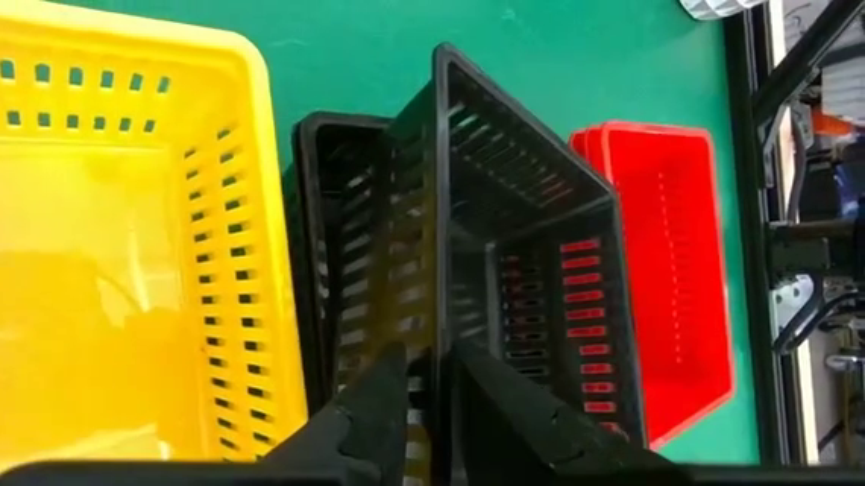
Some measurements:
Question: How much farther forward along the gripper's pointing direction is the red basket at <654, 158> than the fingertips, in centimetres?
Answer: 18.5 centimetres.

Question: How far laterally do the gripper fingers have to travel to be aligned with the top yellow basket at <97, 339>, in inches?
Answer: Left by 3.9 inches.

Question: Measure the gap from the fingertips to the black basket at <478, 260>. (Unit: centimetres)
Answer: 11.8 centimetres.

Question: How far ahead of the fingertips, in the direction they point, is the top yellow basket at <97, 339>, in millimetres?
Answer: 40 millimetres.

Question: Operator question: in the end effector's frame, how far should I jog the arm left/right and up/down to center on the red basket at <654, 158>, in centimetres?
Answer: Right by 14.2 centimetres; up by 2.1 centimetres.

